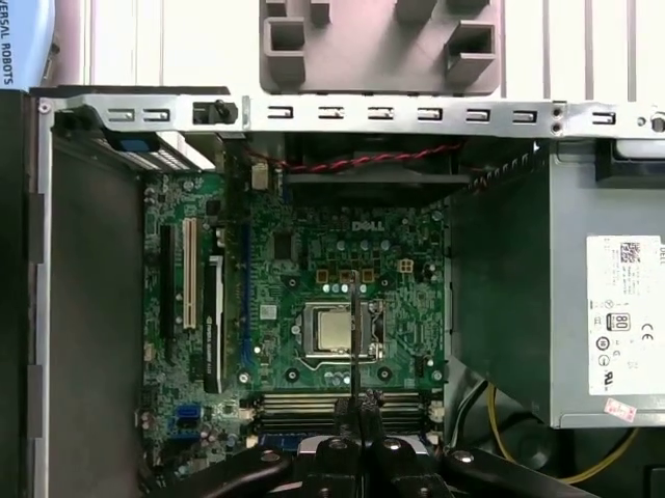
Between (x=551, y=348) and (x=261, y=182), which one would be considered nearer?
(x=551, y=348)

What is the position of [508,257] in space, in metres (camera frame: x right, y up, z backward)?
(0.106, -0.002, -0.245)

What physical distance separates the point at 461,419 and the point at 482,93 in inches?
10.92

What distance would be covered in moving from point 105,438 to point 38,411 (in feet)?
0.38

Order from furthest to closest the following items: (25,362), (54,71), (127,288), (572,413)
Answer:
(54,71)
(127,288)
(572,413)
(25,362)

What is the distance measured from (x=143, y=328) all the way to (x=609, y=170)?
13.00 inches

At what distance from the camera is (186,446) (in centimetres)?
32.6

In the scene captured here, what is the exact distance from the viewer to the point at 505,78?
35.8 cm

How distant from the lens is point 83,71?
34.2 centimetres

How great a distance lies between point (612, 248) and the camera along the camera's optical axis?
0.659 feet

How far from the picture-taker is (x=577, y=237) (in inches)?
7.89

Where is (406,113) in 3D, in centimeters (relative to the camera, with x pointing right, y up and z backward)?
(3.4, 6.3, -18.2)

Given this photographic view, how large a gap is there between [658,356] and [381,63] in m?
0.28

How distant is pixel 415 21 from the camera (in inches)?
13.78

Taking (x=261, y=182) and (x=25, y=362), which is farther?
(x=261, y=182)

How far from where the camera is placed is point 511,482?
9.3 cm

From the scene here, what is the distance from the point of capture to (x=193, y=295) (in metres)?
0.32

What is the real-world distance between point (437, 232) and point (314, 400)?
17.1 centimetres

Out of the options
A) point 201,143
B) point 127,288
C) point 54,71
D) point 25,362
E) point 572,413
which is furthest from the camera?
point 54,71

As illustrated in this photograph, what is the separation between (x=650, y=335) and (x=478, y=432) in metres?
0.19

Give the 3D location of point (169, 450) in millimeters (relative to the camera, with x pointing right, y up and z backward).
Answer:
(-128, -156, -324)

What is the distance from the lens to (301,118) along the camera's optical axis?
180 millimetres

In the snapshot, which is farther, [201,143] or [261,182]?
[261,182]
